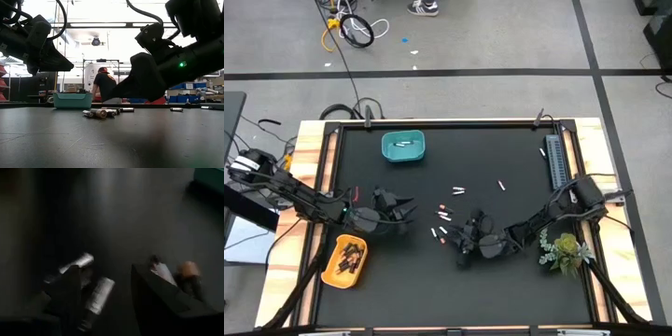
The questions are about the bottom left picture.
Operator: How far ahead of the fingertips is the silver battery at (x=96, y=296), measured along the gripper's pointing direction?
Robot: around 2.8 cm
